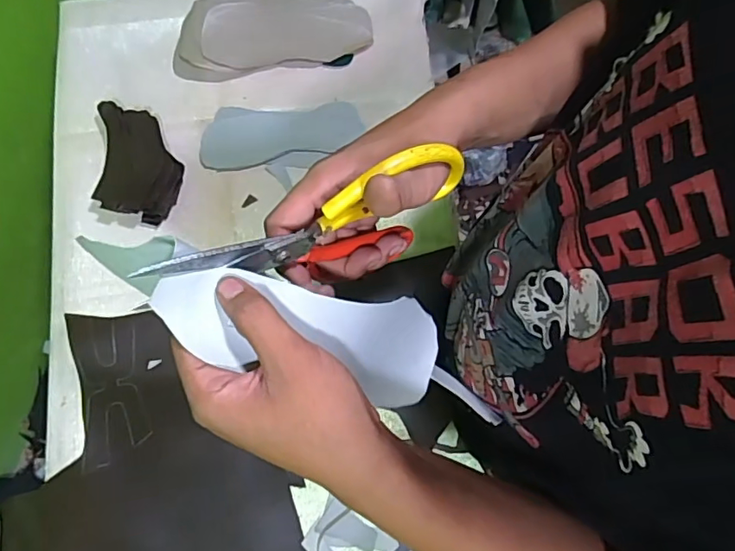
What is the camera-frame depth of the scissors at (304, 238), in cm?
33.0
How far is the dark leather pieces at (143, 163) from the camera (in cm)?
80.8
